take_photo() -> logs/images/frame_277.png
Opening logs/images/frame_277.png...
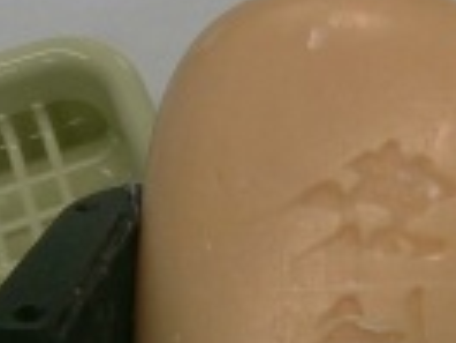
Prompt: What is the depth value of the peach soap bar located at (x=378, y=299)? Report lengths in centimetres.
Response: 7.5cm.

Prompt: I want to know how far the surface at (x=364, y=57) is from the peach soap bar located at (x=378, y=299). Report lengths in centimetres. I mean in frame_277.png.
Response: 2.9cm.

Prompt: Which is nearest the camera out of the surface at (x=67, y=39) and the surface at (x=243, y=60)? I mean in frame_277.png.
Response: The surface at (x=243, y=60).

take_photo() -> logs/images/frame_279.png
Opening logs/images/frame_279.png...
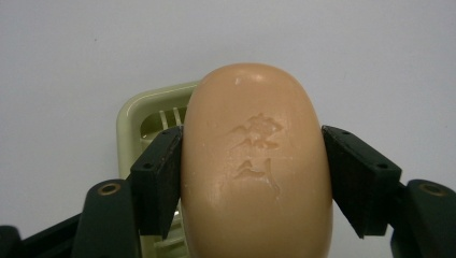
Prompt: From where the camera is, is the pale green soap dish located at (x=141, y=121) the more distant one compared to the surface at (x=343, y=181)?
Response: Yes.

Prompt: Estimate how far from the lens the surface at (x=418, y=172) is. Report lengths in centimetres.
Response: 15.6cm.

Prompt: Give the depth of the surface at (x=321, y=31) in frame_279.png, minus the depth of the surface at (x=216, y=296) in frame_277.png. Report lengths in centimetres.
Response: 13.1cm.

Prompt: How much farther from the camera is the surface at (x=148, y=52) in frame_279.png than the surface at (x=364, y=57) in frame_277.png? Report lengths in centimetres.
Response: 10.8cm.

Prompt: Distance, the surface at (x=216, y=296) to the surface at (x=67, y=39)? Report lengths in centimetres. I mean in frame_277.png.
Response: 11.6cm.

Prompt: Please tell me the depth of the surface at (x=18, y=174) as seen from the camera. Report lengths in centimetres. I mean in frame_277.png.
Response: 18.2cm.

